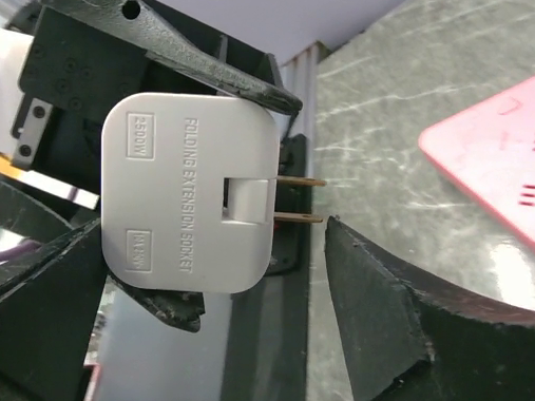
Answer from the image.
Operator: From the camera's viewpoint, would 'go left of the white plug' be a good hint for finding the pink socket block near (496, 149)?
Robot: no
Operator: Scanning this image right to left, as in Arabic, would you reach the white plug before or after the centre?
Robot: after
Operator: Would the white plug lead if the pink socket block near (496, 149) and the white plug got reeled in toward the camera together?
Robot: yes
